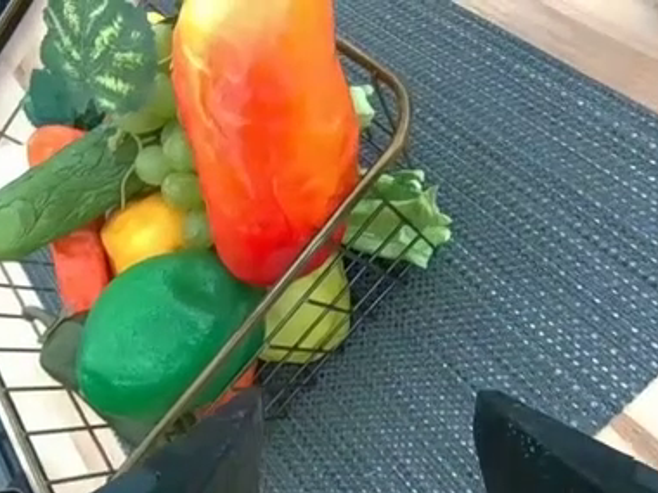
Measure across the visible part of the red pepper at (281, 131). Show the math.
Physical size ≈ 5.6 cm
Opposite edges: (195, 150), (356, 115)
Apparent size = √((356 − 195)² + (150 − 115)²) = 165 px
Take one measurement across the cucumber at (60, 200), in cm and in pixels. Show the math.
Physical size ≈ 3.1 cm
Opposite edges: (38, 166), (77, 227)
Apparent size = √((77 − 38)² + (227 − 166)²) = 72 px
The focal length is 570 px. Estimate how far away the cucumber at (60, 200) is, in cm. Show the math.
Distance = focal length × physical size / apparent size = 570 × 3.1 / 72 = 24.5 cm
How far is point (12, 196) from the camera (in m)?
0.251
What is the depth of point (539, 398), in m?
0.267
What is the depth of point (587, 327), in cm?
26.3
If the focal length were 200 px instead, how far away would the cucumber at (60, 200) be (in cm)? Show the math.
Distance = focal length × physical size / apparent size = 200 × 3.1 / 72 = 8.6 cm
